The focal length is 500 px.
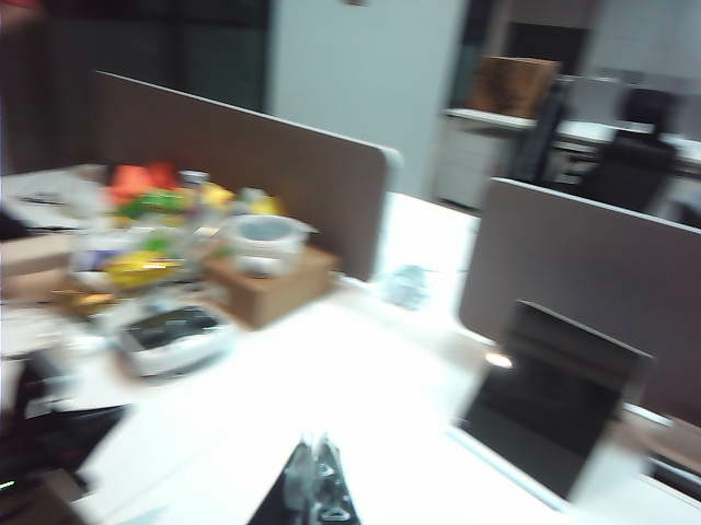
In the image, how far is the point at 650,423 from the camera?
837 millimetres

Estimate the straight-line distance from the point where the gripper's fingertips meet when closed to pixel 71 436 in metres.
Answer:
0.490

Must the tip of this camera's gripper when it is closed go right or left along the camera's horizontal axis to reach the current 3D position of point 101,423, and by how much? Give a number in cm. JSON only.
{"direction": "left", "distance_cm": 25.9}

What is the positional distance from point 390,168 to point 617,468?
639mm

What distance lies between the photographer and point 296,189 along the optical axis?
3.827 feet

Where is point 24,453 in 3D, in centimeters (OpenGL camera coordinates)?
(-31.0, -18.0, -46.4)

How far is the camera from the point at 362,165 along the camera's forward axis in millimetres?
1031

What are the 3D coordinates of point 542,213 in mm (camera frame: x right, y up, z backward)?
(312, 79, -839)

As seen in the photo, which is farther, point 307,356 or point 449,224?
point 449,224

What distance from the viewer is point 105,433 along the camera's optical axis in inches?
21.03

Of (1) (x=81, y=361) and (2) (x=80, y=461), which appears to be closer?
(2) (x=80, y=461)

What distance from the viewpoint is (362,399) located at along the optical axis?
828mm

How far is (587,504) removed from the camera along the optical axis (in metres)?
0.681

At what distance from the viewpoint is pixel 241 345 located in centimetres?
93.4

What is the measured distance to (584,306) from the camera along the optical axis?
0.848m

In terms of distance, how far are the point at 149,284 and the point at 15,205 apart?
73.3 centimetres

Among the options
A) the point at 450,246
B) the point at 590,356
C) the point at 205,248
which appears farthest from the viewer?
the point at 450,246

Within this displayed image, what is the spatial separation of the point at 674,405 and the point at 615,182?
70.74 inches

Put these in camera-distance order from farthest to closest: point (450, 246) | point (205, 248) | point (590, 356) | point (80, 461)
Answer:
point (450, 246) > point (205, 248) > point (590, 356) > point (80, 461)

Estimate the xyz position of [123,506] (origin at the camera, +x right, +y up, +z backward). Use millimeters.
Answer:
(-288, -304, -617)

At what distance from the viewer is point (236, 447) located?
2.352 ft

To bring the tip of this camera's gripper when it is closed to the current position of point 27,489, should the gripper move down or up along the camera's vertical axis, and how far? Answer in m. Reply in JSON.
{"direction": "down", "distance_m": 0.179}

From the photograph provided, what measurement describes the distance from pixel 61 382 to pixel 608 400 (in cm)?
67.2

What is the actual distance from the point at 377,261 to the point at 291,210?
0.847 feet

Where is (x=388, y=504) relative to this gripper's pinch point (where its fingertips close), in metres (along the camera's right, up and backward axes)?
(0.050, -0.282, -0.558)

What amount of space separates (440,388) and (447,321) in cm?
22.8
